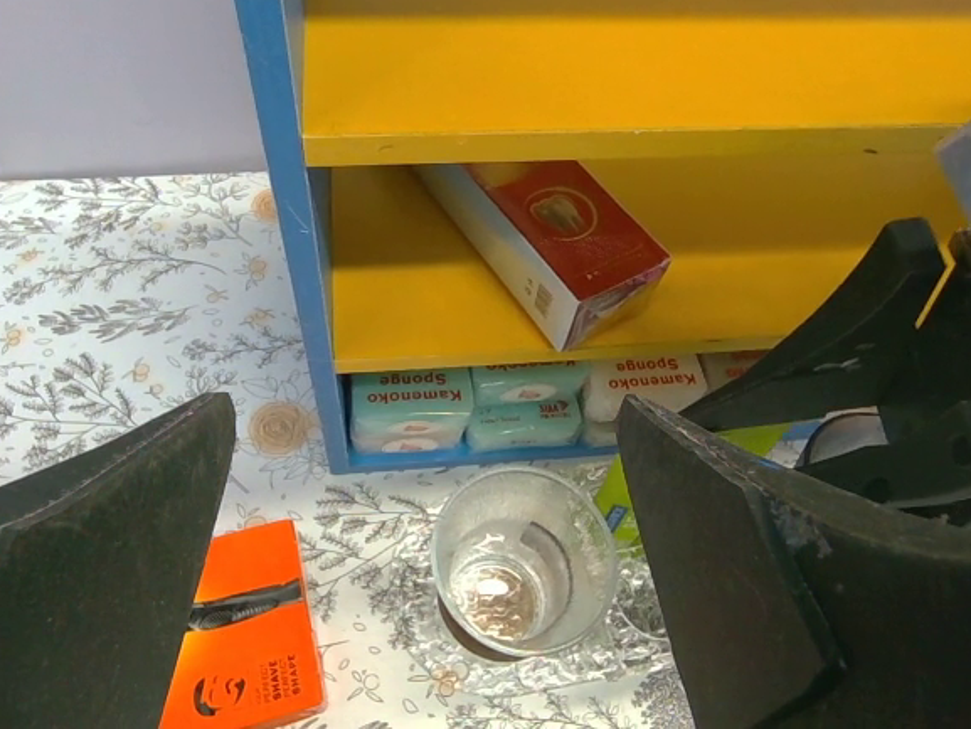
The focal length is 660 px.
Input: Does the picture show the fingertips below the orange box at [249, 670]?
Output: No.
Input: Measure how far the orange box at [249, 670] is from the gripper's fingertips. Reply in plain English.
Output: My estimate: 26.4 centimetres.
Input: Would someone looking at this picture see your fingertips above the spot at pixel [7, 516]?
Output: Yes.
